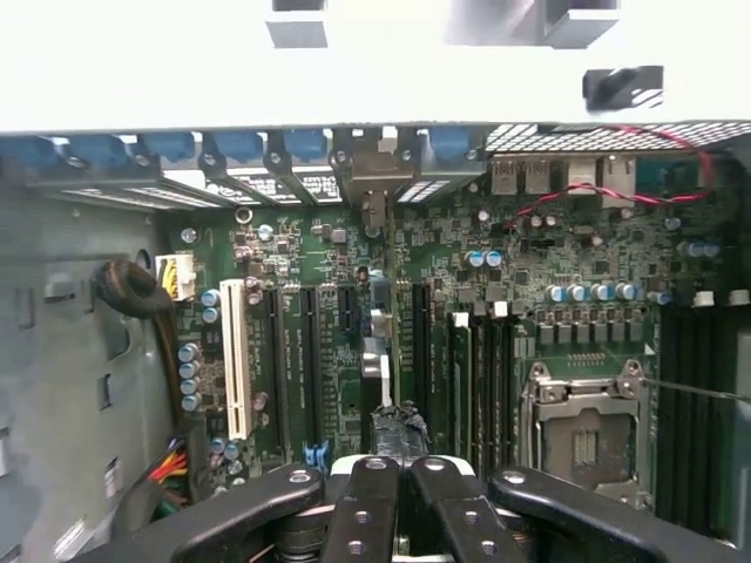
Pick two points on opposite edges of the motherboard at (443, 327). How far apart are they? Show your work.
Actual size ≈ 27.3 cm
Edges: (179, 320), (659, 334)
Apparent size = √((659 − 179)² + (334 − 320)²) = 480 px
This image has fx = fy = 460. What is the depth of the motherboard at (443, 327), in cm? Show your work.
Distance from the camera = focal length × actual size ÷ apparent size = 460 × 27.3 ÷ 480 = 26.2 cm
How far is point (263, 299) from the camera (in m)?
0.250
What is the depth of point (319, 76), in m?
0.102
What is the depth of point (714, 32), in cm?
26.9
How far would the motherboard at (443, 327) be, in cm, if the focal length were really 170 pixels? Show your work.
Distance from the camera = focal length × actual size ÷ apparent size = 170 × 27.3 ÷ 480 = 9.7 cm
